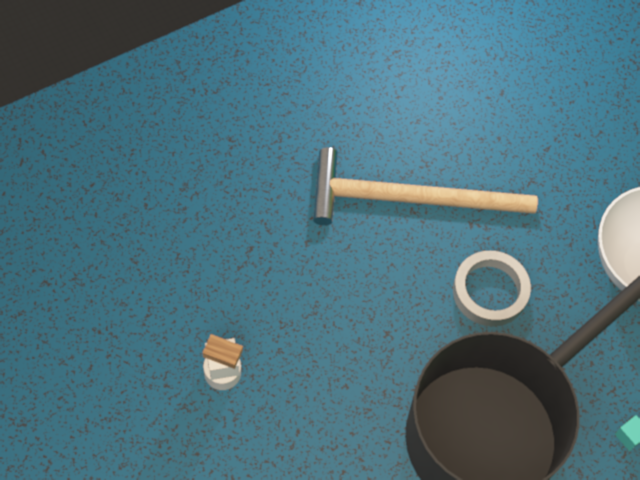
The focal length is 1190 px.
### Report the point-to-point distance between the cube @ (630, 433) and the pot @ (500, 404). [metres]
0.17 m

### In three-dimensional space, how far apart are the hammer @ (404, 193) and the block @ (222, 351)? [metres]
0.36 m

### In three-dimensional space, how far apart are the surface at (517, 381) and the surface at (507, 475)? [metres]
0.13 m

### Find the distance between the hammer @ (404, 193) and the camera. [metres]
1.65 m

### Kindly provide the distance between the surface at (296, 437) and the surface at (441, 246). [metres]
0.34 m

### Is the cube @ (630, 433) less than 0.85 m from the camera? Return a boolean.
False

### How far is the surface at (473, 200) located from the surface at (441, 468)? [metres]
0.42 m

